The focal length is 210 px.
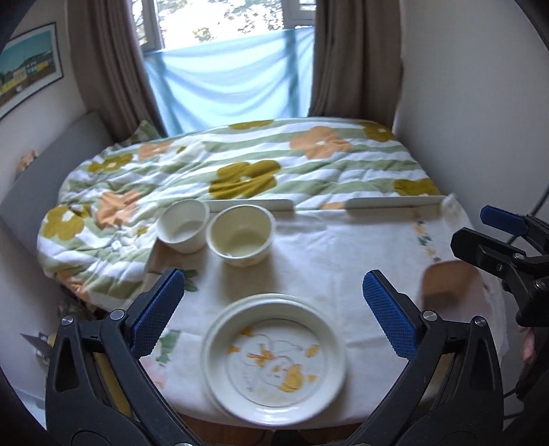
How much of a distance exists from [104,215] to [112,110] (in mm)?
946

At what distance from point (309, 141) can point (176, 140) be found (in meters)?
0.729

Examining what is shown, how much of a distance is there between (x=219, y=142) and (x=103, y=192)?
626mm

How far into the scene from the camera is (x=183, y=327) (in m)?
0.265

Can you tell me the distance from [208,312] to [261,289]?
0.091 metres

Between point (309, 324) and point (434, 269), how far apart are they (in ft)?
0.656

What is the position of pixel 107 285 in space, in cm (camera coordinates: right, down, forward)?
(-55.0, 24.7, 49.1)

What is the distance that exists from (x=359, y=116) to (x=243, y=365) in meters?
1.392

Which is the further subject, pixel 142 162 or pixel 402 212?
pixel 142 162

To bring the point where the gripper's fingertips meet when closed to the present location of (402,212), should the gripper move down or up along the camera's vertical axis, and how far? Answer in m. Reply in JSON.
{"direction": "up", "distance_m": 0.029}

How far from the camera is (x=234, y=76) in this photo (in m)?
1.149

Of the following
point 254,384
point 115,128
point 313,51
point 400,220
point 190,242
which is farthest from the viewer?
point 115,128

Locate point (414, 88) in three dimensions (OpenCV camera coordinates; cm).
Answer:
(74.1, -65.2, 80.8)

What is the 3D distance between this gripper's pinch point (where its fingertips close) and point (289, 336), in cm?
16.8

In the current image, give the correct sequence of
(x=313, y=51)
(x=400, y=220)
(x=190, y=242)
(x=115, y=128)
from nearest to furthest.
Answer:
(x=190, y=242)
(x=400, y=220)
(x=313, y=51)
(x=115, y=128)

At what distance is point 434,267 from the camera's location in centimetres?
23.9

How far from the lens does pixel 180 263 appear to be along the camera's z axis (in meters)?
0.348

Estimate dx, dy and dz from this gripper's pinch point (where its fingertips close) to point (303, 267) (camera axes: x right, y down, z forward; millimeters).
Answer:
(44, 57, 198)

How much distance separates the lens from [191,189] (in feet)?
2.460

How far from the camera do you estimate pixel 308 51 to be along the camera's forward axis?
1.027 metres

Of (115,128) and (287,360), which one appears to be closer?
(287,360)

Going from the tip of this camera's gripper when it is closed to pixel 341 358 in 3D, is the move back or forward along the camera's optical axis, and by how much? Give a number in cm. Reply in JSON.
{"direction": "forward", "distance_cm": 6.6}

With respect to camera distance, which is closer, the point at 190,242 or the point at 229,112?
the point at 190,242

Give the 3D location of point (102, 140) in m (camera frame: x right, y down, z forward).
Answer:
(-1.230, -0.492, 1.045)

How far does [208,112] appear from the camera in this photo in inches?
51.28

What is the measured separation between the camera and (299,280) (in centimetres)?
31.3

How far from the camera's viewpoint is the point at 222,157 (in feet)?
2.967
